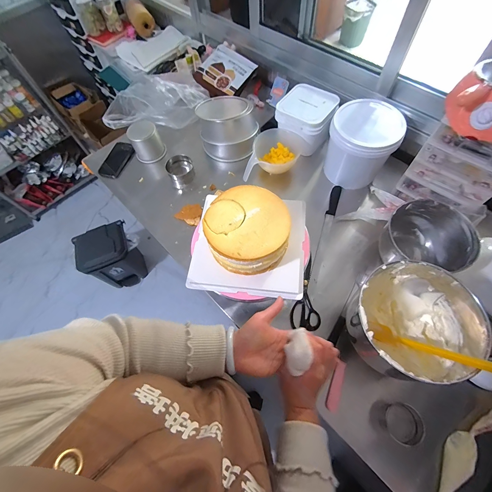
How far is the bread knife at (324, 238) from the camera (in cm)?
80.0
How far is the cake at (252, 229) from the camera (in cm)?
60.0
